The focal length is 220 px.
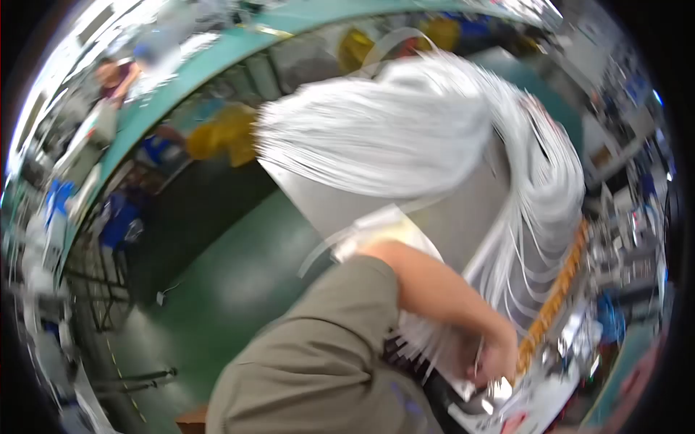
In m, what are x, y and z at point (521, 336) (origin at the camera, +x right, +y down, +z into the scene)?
(0.354, 0.212, 0.296)

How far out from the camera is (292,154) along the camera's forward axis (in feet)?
1.317

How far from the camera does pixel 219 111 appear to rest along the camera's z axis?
1086 mm

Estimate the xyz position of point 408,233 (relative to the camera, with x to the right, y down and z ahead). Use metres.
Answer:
(0.109, 0.008, 0.361)

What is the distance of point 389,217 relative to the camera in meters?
0.368

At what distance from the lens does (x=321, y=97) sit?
14.14 inches

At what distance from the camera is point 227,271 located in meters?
1.229

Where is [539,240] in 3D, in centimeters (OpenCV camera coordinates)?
(43.8, 2.4, 35.1)

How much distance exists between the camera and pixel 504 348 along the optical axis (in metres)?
0.223

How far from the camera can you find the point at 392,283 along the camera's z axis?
0.245 meters

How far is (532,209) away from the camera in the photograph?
0.353 m

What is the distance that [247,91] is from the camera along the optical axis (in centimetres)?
167.0
